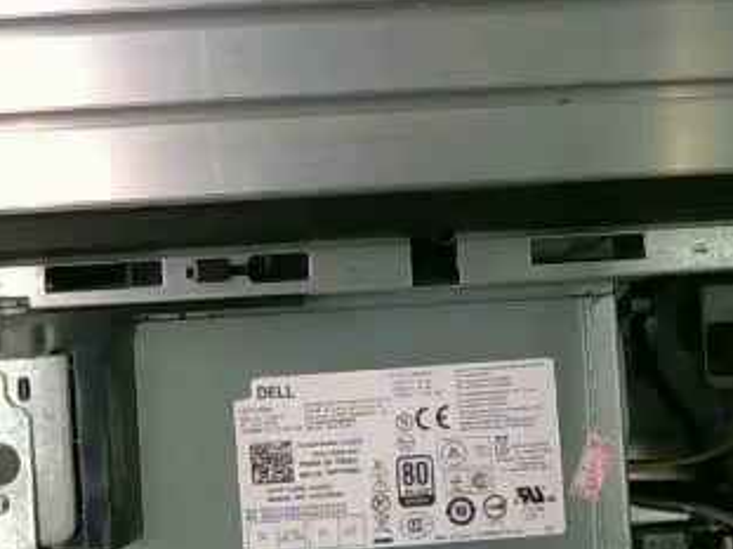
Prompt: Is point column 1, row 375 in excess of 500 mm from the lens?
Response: No

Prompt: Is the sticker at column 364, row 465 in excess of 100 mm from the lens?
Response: Yes

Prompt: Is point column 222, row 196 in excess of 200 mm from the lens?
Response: Yes

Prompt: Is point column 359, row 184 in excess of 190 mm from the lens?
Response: Yes

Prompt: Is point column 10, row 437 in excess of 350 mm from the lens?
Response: No

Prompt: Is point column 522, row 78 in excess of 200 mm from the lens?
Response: Yes

